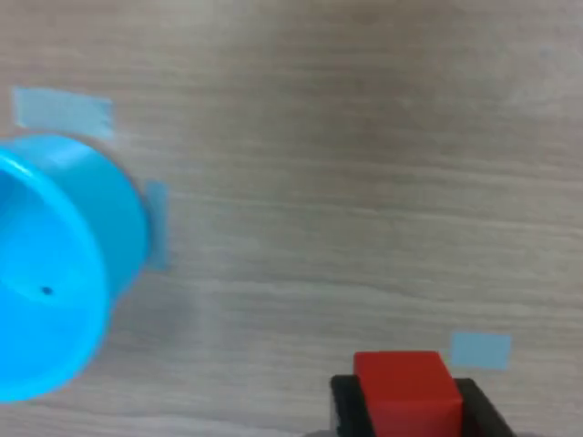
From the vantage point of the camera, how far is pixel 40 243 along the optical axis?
268 mm

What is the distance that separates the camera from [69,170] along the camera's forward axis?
0.208 meters

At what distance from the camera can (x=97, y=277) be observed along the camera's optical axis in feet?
0.632

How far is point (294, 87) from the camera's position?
24.1 centimetres

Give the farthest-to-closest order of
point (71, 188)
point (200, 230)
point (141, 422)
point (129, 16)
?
point (141, 422) → point (200, 230) → point (129, 16) → point (71, 188)

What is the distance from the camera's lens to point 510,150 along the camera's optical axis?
243 millimetres

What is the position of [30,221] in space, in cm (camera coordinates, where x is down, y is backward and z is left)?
(0.1, -26.5, 12.2)

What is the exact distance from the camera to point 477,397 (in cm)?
14.0

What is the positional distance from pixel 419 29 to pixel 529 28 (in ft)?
0.144

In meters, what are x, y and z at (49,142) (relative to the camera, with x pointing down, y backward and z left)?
(-0.032, -0.231, 0.099)

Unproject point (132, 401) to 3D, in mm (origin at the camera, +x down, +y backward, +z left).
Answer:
(96, -295, 83)

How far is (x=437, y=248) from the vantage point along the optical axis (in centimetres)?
25.8

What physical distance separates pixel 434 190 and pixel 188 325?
0.137 meters

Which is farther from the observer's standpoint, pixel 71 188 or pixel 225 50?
pixel 225 50

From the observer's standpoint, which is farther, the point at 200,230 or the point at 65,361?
the point at 200,230

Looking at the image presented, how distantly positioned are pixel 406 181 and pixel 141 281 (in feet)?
0.447

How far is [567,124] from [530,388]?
0.422ft

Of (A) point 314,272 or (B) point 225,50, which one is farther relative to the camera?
(A) point 314,272

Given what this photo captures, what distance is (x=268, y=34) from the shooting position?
236mm

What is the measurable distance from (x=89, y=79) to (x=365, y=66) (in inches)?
4.75

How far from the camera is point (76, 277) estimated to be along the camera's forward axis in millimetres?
272

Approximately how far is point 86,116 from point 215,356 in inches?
5.19

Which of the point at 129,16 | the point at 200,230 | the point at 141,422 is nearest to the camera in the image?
the point at 129,16
